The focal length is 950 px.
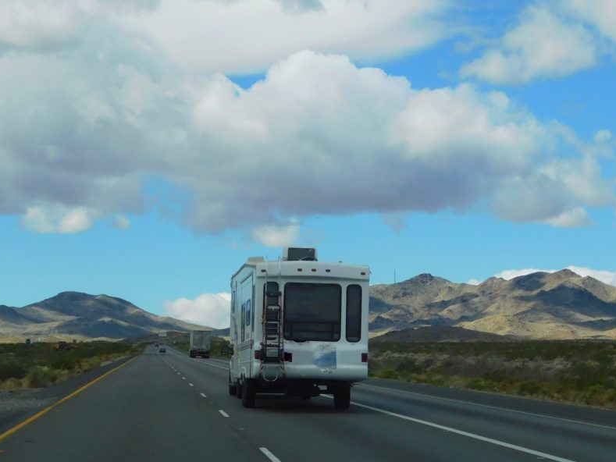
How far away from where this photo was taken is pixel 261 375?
22225 mm

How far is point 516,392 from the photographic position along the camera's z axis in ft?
124

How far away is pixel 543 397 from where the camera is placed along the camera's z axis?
35.0 metres

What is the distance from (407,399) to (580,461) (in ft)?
53.2

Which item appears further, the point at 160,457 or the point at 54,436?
the point at 54,436

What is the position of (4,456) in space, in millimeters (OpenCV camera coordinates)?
(-4513, 3360, 14047)

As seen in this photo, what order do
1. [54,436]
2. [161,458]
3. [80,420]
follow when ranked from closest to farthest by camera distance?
1. [161,458]
2. [54,436]
3. [80,420]

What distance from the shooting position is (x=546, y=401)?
104 ft

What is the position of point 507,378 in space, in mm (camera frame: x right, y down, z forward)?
(9824, 7305, 46868)

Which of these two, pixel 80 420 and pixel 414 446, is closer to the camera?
pixel 414 446

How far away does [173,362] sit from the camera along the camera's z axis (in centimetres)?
7628

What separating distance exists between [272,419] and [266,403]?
533cm

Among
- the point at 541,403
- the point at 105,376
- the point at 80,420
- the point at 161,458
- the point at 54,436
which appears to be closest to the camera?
the point at 161,458

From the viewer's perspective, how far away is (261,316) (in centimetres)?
2226

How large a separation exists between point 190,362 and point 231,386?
159ft

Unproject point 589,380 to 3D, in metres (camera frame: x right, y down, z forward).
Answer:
(12.91, 6.87, 43.64)

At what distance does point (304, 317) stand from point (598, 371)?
32.4 metres

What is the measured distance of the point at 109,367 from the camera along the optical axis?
62.0 metres

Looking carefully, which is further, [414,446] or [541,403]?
[541,403]

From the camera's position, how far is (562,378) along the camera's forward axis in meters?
46.2

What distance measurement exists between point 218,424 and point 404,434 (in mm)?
3902

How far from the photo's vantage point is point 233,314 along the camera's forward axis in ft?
91.9

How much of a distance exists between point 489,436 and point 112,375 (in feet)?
110
